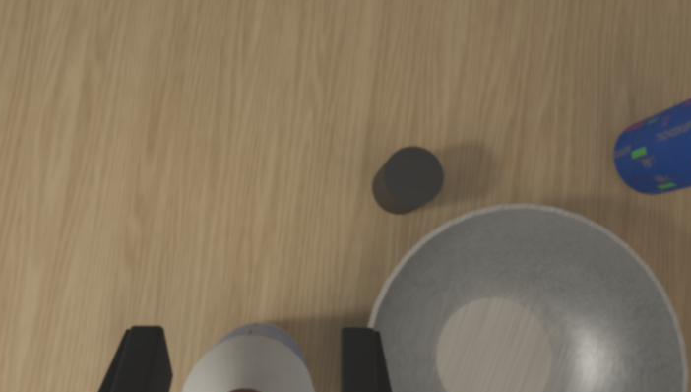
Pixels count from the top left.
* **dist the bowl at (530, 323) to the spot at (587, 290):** 4.4 centimetres.
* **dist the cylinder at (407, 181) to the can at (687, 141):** 16.4 centimetres.
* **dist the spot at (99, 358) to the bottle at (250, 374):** 19.4 centimetres.
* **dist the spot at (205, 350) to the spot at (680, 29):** 41.3 centimetres.
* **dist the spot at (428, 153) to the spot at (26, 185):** 26.8 centimetres.
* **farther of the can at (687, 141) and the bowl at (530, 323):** The bowl.
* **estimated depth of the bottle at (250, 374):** 31.2 centimetres.
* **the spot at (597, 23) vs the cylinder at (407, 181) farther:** The spot at (597, 23).
